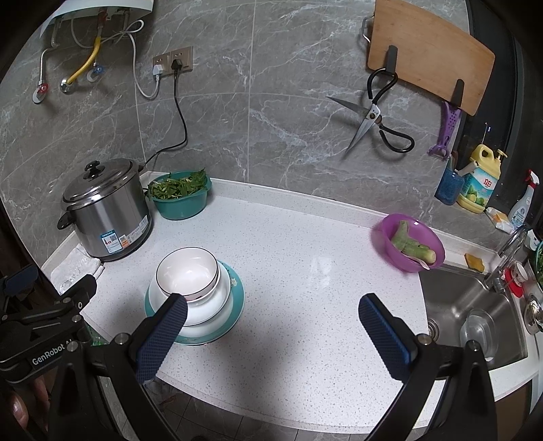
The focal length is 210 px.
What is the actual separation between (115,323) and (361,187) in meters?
0.802

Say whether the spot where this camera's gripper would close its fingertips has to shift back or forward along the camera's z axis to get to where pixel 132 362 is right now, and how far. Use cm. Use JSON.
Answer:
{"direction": "back", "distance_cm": 7.1}

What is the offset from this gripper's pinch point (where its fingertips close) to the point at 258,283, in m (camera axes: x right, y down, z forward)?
(-0.034, 0.080, 0.374)

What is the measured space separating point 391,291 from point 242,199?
23.15 inches

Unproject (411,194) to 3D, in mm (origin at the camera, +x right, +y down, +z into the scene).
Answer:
(466, -138, 584)

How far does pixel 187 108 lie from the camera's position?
590mm

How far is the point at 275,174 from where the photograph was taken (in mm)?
684

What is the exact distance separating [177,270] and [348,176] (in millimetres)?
553

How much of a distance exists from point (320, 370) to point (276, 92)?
701 millimetres

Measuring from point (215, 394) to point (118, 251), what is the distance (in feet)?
1.473

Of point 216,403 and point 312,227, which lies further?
point 312,227

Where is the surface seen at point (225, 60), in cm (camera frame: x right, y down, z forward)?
(-14.1, -53.0, 45.8)

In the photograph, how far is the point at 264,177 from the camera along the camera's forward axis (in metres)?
0.700

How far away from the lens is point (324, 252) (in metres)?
0.598

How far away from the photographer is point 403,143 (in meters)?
0.489

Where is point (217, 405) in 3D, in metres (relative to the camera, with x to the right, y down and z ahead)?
(-0.098, 0.309, 0.280)

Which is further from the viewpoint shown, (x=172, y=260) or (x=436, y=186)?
(x=436, y=186)

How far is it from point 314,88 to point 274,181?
339 millimetres

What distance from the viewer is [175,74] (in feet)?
1.586

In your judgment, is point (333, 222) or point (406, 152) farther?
point (333, 222)

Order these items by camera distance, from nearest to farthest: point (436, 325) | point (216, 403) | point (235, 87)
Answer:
1. point (216, 403)
2. point (235, 87)
3. point (436, 325)

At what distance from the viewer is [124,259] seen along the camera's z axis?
1.680 feet

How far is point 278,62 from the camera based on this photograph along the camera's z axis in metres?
0.439

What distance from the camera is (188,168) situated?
754 millimetres

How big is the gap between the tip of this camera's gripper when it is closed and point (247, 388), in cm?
31.2

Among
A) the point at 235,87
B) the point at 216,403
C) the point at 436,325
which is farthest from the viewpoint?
the point at 436,325

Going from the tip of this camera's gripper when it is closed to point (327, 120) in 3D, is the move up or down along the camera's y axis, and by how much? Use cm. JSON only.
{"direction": "up", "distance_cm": 36.5}
